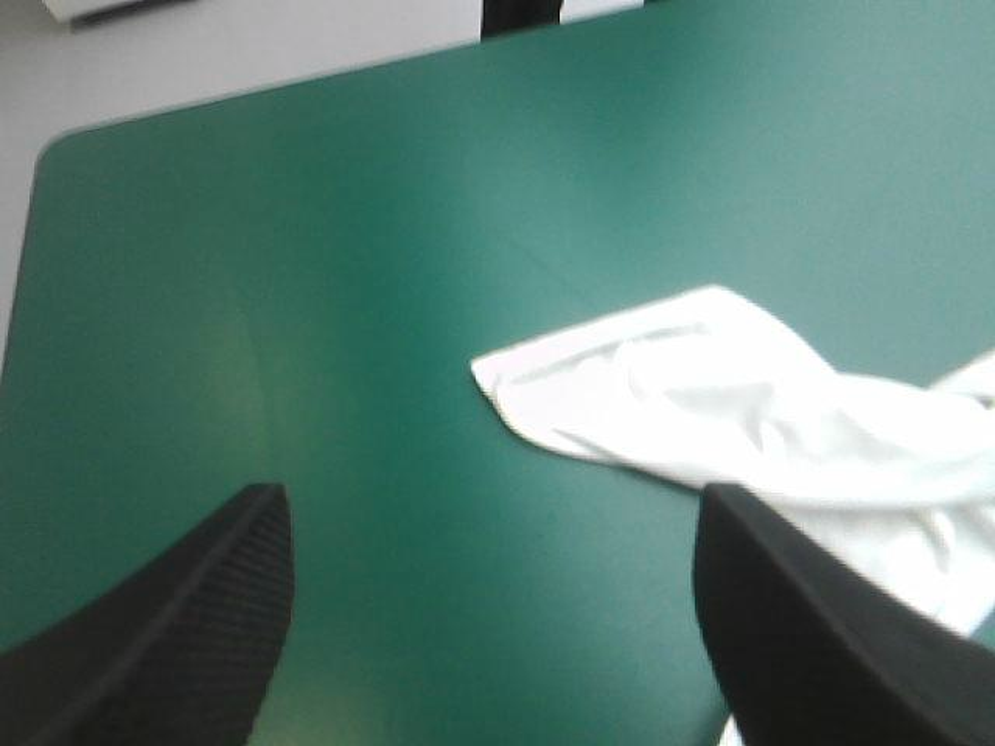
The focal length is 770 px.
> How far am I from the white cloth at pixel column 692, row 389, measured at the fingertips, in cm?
37.0
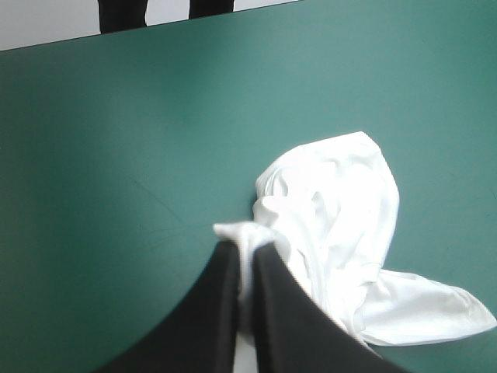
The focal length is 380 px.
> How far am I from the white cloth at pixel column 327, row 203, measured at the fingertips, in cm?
30.7
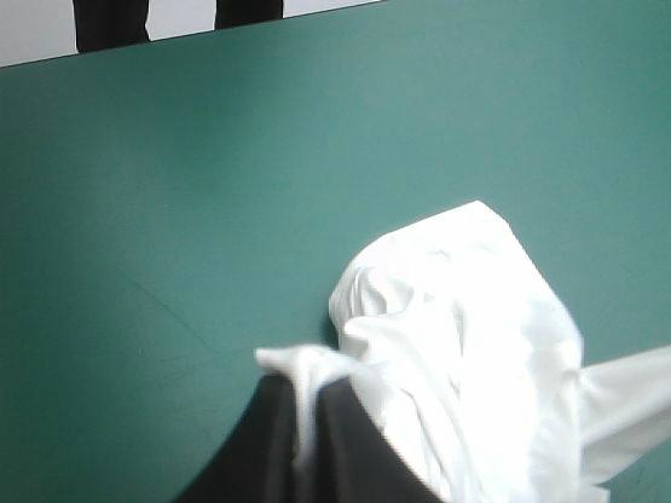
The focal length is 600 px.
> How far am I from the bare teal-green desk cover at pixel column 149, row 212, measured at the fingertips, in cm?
38.8
